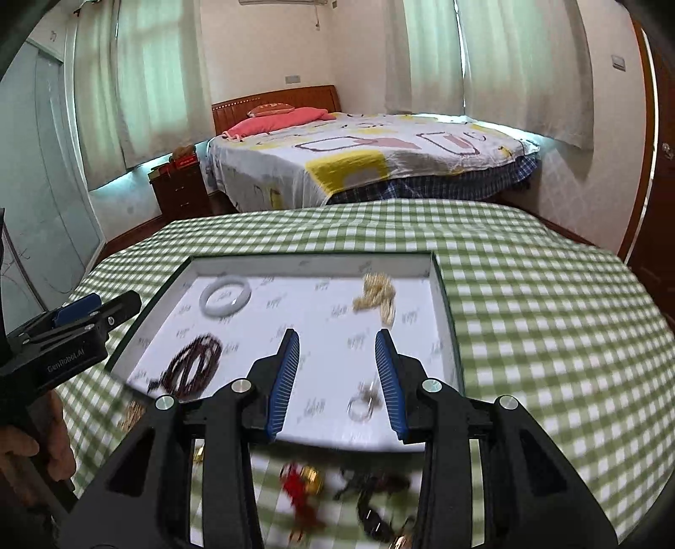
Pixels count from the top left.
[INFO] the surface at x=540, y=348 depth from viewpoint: 194 mm
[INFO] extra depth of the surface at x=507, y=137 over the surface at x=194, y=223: 481 mm
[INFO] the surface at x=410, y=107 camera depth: 1695 mm
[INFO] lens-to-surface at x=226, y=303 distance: 298 mm
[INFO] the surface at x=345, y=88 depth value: 2322 mm
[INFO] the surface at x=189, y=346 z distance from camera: 233 mm
